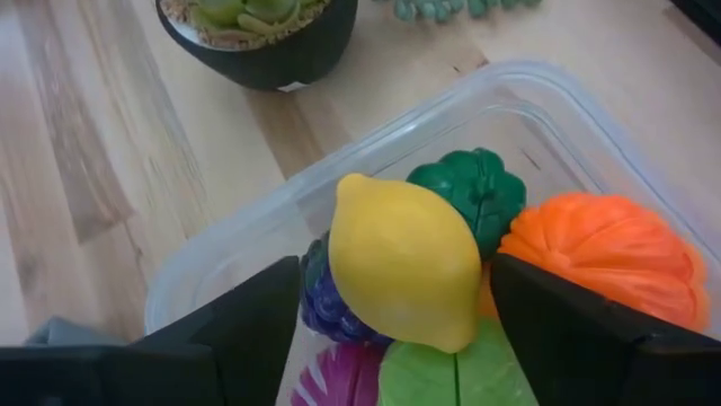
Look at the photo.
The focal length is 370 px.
Making a two-panel strip of the yellow lemon at (403, 255) and the spiky potted plant at (272, 43) arranged as they are in the photo, which panel goes on the left, the yellow lemon at (403, 255) or the spiky potted plant at (272, 43)?
A) the yellow lemon
B) the spiky potted plant
B
If I nudge the yellow lemon at (403, 255) closer to the spiky potted plant at (272, 43), which way does it travel in the photo, left or right?
A) right
B) left
B
A rangefinder aimed at the yellow lemon at (403, 255) accidentally measured the spiky potted plant at (272, 43) instead. Is the resulting reading for the yellow lemon at (403, 255) too low or too high?
A) too high
B) too low
A
